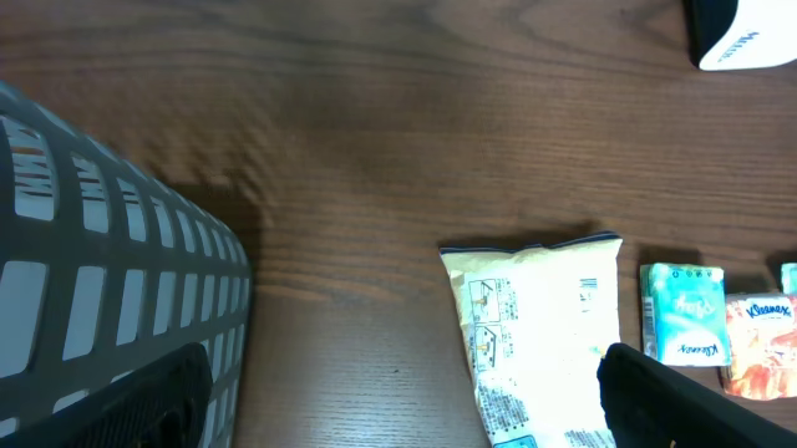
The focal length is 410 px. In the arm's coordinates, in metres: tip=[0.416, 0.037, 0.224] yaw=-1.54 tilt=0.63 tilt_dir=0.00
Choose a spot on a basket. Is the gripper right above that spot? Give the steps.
Basket: at (112, 274)
Going straight down, the gripper lands at: (394, 316)
Gap right in the image ≈ -0.097 m
Gap up in the image ≈ 0.023 m
Image right, in the arm's axes = (cos(yaw), sin(yaw)) = (cos(-1.54), sin(-1.54)) = (0.031, -1.000)
Image up, in the arm's axes = (-sin(yaw), cos(yaw)) = (1.000, 0.031)
Move = gap right × image right + gap up × image up = -0.097 × (0.031, -1.000) + 0.023 × (1.000, 0.031) = (0.020, 0.098) m
Goal = tip + move = (0.416, 0.037) + (0.020, 0.098) = (0.436, 0.135) m
Distance to move = √(0.020² + 0.098²) = 0.100 m
Lined up (within 0.02 m)? 0.100 ≥ 0.02, so no
